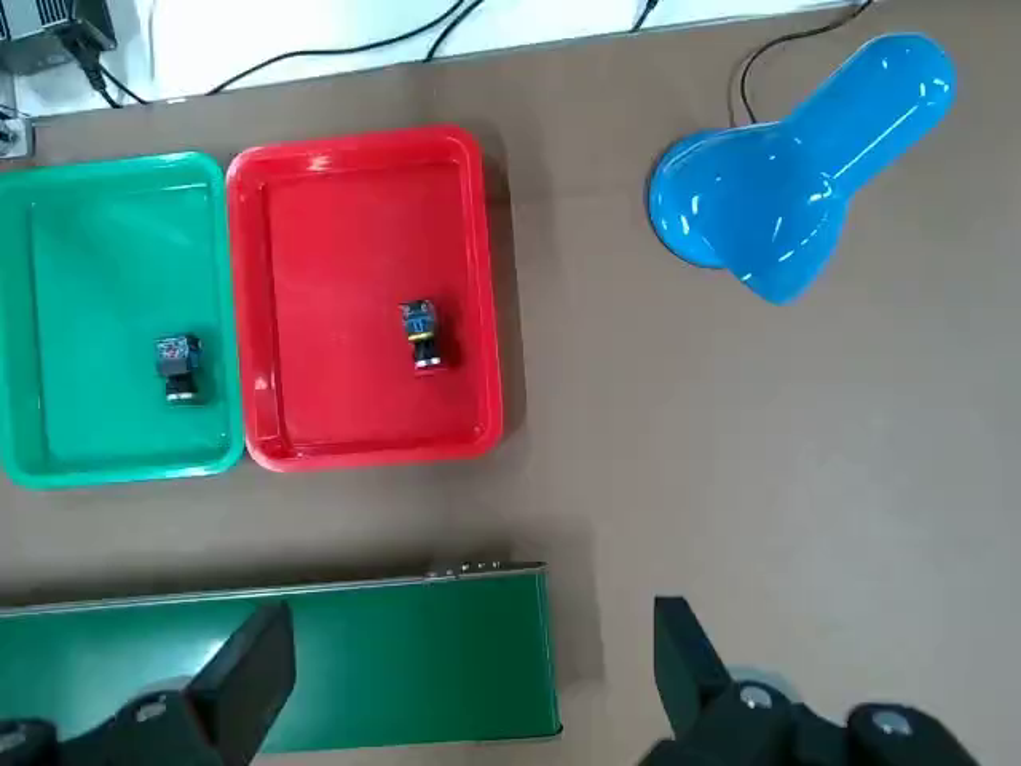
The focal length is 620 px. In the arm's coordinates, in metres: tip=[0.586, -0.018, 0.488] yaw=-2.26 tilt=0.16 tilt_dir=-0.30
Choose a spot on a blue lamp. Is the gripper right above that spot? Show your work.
Blue lamp: at (750, 200)
Spot straight below the gripper: (534, 452)
Error right in the image ≈ 0.126 m
Error up in the image ≈ 0.157 m
Image right, in the arm's axes = (cos(yaw), sin(yaw)) = (cos(-2.26), sin(-2.26)) = (-0.636, -0.772)
Image up, in the arm's axes = (-sin(yaw), cos(yaw)) = (0.772, -0.636)
Move = error right × image right + error up × image up = 0.126 × (-0.636, -0.772) + 0.157 × (0.772, -0.636) = (0.041, -0.197) m
New position = tip + move = (0.586, -0.018) + (0.041, -0.197) = (0.627, -0.215) m
Distance to move = √(0.041² + (-0.197)²) = 0.201 m
Lined up (within 0.02 m)? 0.201 ≥ 0.02, so no
